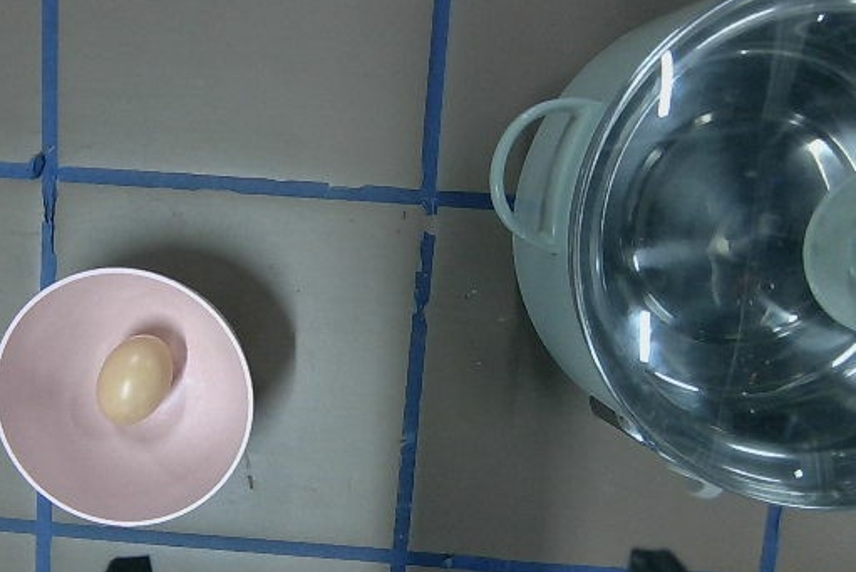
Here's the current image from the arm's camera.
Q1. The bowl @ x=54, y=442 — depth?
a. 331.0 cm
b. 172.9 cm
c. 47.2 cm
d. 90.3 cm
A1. c

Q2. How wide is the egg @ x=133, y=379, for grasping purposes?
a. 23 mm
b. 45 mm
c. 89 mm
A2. b

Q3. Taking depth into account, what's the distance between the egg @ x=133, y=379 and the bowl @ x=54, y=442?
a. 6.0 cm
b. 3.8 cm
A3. a

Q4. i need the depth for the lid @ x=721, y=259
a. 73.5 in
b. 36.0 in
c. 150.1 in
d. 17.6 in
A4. d

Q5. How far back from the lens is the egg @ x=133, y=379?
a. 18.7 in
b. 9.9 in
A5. a

